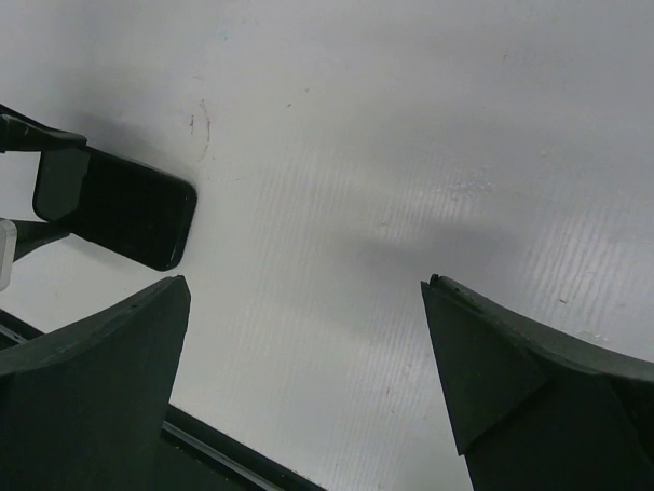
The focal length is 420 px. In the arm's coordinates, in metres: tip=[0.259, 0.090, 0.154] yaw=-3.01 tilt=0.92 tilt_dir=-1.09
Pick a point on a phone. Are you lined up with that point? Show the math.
Phone: at (127, 207)
Spot straight below the gripper: (393, 255)
Error right in the picture ≈ -0.217 m
Error up in the picture ≈ 0.033 m
Picture right, in the arm's axes = (cos(yaw), sin(yaw)) = (cos(-3.01), sin(-3.01)) = (-0.991, -0.131)
Picture up, in the arm's axes = (-sin(yaw), cos(yaw)) = (0.131, -0.991)
Move = error right × picture right + error up × picture up = -0.217 × (-0.991, -0.131) + 0.033 × (0.131, -0.991) = (0.219, -0.004) m
New position = tip + move = (0.259, 0.090) + (0.219, -0.004) = (0.478, 0.086) m
Length of the move = √(0.219² + (-0.004)²) = 0.219 m
Lined up (within 0.02 m)? 0.219 ≥ 0.02, so no
